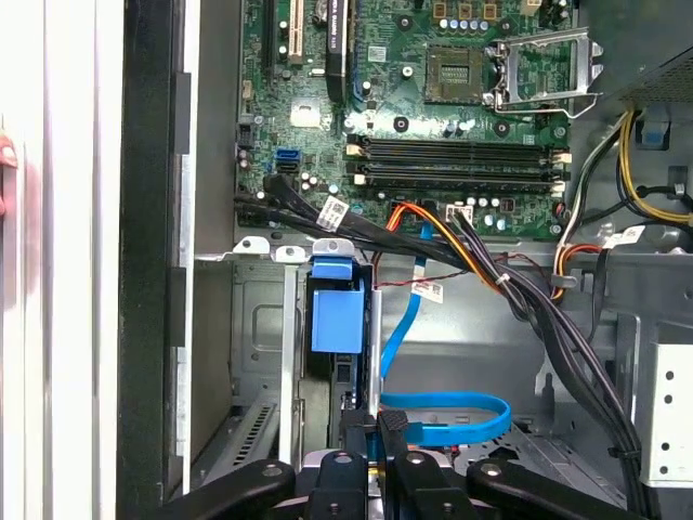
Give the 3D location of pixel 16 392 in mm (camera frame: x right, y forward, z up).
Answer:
(-265, 344, -104)

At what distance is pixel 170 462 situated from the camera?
0.173 m

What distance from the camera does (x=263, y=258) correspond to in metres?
0.185

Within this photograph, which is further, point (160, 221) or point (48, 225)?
point (48, 225)

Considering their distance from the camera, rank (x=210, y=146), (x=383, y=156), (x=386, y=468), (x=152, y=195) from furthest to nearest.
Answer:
(x=383, y=156), (x=210, y=146), (x=152, y=195), (x=386, y=468)

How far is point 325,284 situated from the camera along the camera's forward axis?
0.184 meters

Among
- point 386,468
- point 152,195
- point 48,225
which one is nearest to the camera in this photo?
point 386,468

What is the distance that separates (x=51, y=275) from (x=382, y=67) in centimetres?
30.7

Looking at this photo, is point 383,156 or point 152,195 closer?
point 152,195

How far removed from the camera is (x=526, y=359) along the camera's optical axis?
1.118ft

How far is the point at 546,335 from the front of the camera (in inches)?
9.47

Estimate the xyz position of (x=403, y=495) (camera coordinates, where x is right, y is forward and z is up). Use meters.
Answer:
(0.014, 0.101, -0.055)

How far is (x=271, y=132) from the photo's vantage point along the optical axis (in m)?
0.318

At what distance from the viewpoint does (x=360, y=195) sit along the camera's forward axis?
321 mm

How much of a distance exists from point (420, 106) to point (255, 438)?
25.7 centimetres

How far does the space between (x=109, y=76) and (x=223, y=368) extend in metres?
0.246

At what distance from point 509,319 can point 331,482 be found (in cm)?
27.6

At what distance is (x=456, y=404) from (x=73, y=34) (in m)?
0.390

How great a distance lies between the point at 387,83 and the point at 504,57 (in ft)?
0.286

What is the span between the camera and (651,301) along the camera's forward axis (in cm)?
22.9

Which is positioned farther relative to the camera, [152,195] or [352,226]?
[352,226]

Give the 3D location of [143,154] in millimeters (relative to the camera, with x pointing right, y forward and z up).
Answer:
(-77, 163, 42)

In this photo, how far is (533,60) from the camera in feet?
1.043
